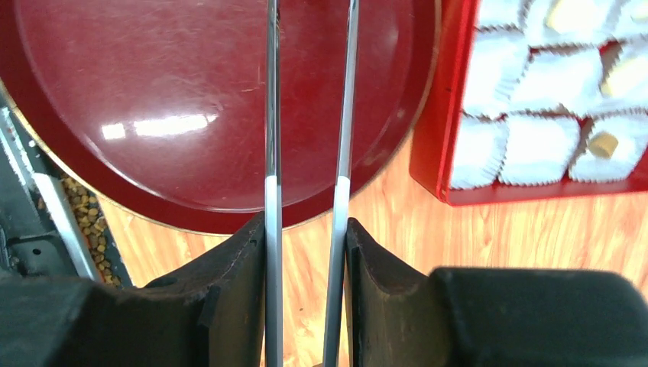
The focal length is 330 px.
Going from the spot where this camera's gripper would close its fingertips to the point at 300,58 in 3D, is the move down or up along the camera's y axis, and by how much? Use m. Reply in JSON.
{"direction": "up", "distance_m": 0.114}

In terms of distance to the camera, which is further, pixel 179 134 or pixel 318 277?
pixel 318 277

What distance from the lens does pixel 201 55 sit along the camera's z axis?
0.796ft

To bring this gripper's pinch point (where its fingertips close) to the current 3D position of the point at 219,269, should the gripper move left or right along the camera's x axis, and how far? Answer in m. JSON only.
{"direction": "left", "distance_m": 0.021}

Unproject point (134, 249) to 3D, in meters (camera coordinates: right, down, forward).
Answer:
(-0.167, 0.061, 0.292)

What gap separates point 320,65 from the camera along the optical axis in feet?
0.857

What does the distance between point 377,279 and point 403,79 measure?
23.7cm

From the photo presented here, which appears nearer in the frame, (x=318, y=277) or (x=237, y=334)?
(x=237, y=334)

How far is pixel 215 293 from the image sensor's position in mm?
69

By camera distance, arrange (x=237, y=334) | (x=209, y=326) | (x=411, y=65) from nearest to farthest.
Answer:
(x=209, y=326)
(x=237, y=334)
(x=411, y=65)

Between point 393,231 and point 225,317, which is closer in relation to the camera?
point 225,317

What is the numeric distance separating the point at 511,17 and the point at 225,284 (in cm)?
30.6

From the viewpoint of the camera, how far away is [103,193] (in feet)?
0.798

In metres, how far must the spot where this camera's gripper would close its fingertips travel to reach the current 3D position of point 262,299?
0.040

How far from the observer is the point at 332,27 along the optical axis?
0.253 metres

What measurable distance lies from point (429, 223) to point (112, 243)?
312mm

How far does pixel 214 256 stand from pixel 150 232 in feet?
0.744

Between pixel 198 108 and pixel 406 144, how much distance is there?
0.603ft

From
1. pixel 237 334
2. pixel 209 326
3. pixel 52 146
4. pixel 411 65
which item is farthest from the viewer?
pixel 411 65

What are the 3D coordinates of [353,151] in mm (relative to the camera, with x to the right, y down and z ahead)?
(29, -27, 292)

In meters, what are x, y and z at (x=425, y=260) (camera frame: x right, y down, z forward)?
(0.114, 0.086, 0.359)

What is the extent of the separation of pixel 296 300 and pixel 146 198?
0.593 feet

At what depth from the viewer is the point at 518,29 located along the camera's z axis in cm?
27.0

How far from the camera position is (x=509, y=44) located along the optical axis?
27.2 cm

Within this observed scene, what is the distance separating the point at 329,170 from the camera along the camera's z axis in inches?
11.62

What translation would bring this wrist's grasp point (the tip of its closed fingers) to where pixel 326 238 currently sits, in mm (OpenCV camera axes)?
(12, 39, 176)

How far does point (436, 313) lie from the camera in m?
0.038
